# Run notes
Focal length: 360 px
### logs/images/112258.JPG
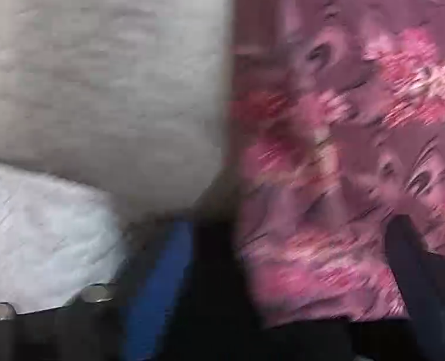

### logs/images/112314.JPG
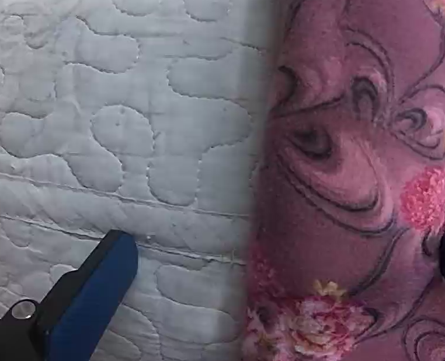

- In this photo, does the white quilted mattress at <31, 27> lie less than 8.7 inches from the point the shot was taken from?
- Yes
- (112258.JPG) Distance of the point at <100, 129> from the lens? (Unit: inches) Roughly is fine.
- ~6 inches
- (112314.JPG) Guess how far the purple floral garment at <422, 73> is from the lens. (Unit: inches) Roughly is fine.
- ~3 inches
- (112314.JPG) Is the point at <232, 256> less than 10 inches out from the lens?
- Yes
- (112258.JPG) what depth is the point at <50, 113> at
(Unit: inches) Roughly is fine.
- ~6 inches
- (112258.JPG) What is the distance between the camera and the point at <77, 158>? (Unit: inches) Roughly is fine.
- ~7 inches
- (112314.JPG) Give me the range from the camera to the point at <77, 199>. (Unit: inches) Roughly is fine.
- ~5 inches
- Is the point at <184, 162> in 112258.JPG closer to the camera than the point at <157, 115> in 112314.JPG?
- No
